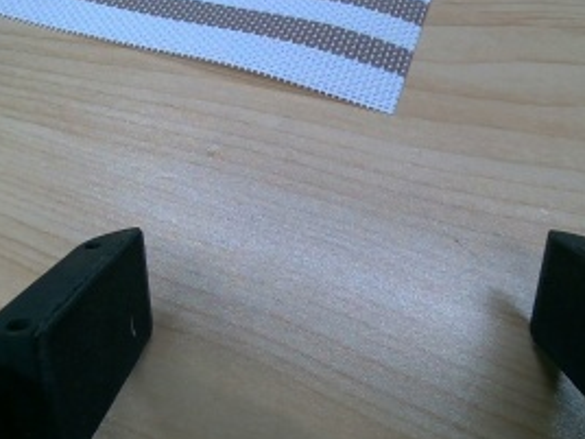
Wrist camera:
> What's the z-distance of pixel (459, 226) from the camera?
A: 0.483 meters
B: 0.234 meters
C: 0.055 meters
D: 0.113 meters
D: 0.113 meters
> In this picture, how far from the camera is the wooden table at (297, 199)?
A: 0.029 meters
B: 0.117 meters
C: 0.058 meters
B: 0.117 meters
> What's the range from the camera to pixel (337, 38)?
A: 0.238 meters
B: 0.144 meters
C: 0.087 meters
D: 0.053 meters
B: 0.144 meters
> From the camera, how far is pixel (190, 101)?
A: 0.071 meters
B: 0.038 meters
C: 0.020 meters
D: 0.133 meters
D: 0.133 meters
> Work out which of pixel (197, 429) and pixel (468, 230) is closer to the camera.
A: pixel (197, 429)
B: pixel (468, 230)
A: pixel (197, 429)
> Checking: how far is pixel (256, 247) from my camera right now?
A: 0.111 meters
B: 0.230 meters
C: 0.475 meters
A: 0.111 meters
> What depth would a depth sensor at the camera report for pixel (345, 411)?
A: 0.259 meters
B: 0.156 meters
C: 0.094 meters
C: 0.094 meters
